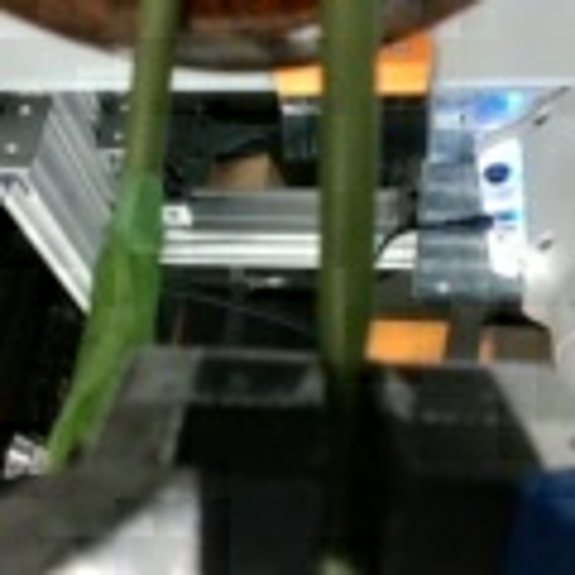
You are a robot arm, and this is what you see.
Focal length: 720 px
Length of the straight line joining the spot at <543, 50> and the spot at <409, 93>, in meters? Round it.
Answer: 0.05 meters
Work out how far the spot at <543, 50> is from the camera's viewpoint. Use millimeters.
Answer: 270 millimeters
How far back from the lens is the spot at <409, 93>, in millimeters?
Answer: 273 millimeters
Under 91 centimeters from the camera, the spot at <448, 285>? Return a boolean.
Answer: true
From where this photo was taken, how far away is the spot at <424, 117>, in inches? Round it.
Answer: 11 inches
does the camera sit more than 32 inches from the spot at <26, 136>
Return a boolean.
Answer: false
